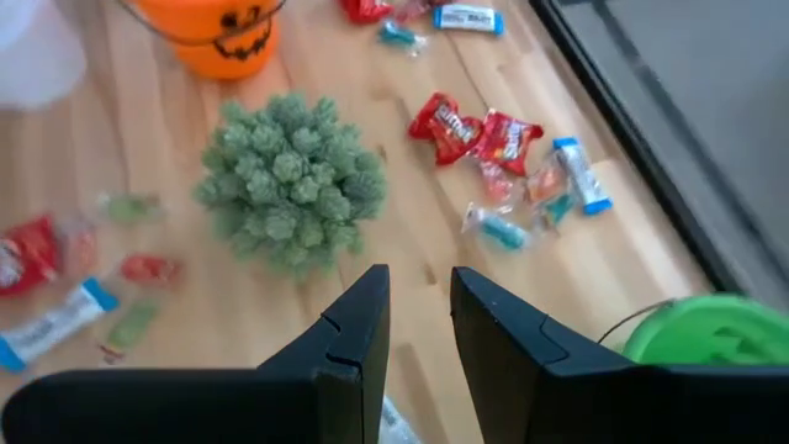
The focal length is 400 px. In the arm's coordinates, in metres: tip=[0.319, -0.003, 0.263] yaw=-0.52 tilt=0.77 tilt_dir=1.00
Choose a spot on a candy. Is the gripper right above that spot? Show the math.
Candy: at (596, 202)
Where the gripper would land: (388, 362)
Error right in the picture ≈ 0.220 m
Error up in the picture ≈ 0.162 m
Picture right, in the arm's axes = (cos(yaw), sin(yaw)) = (cos(-0.52), sin(-0.52)) = (0.868, -0.497)
Picture up, in the arm's axes = (-sin(yaw), cos(yaw)) = (0.497, 0.868)
Move = error right * picture right + error up * picture up = 0.220 * (0.868, -0.497) + 0.162 * (0.497, 0.868) = (0.271, 0.031) m
Goal = tip + move = (0.319, -0.003) + (0.271, 0.031) = (0.590, 0.028) m
Distance to move = sqrt(0.271^2 + 0.031^2) = 0.273 m
Lined up (within 0.02 m)? 0.273 >= 0.02, so no
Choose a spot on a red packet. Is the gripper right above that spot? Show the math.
Red packet: at (511, 133)
Where the gripper would land: (388, 362)
Error right in the picture ≈ 0.133 m
Error up in the picture ≈ 0.239 m
Picture right, in the arm's axes = (cos(yaw), sin(yaw)) = (cos(-0.52), sin(-0.52)) = (0.868, -0.497)
Picture up, in the arm's axes = (-sin(yaw), cos(yaw)) = (0.497, 0.868)
Move = error right * picture right + error up * picture up = 0.133 * (0.868, -0.497) + 0.239 * (0.497, 0.868) = (0.234, 0.141) m
Goal = tip + move = (0.319, -0.003) + (0.234, 0.141) = (0.553, 0.138) m
Distance to move = sqrt(0.234^2 + 0.141^2) = 0.273 m
Lined up (within 0.02 m)? 0.273 >= 0.02, so no
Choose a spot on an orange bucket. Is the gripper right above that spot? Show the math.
Orange bucket: at (220, 32)
Where the gripper would land: (388, 362)
Error right in the picture ≈ -0.164 m
Error up in the picture ≈ 0.282 m
Picture right, in the arm's axes = (cos(yaw), sin(yaw)) = (cos(-0.52), sin(-0.52)) = (0.868, -0.497)
Picture up, in the arm's axes = (-sin(yaw), cos(yaw)) = (0.497, 0.868)
Move = error right * picture right + error up * picture up = -0.164 * (0.868, -0.497) + 0.282 * (0.497, 0.868) = (-0.002, 0.326) m
Goal = tip + move = (0.319, -0.003) + (-0.002, 0.326) = (0.317, 0.323) m
Distance to move = sqrt((-0.002)^2 + 0.326^2) = 0.326 m
Lined up (within 0.02 m)? 0.326 >= 0.02, so no
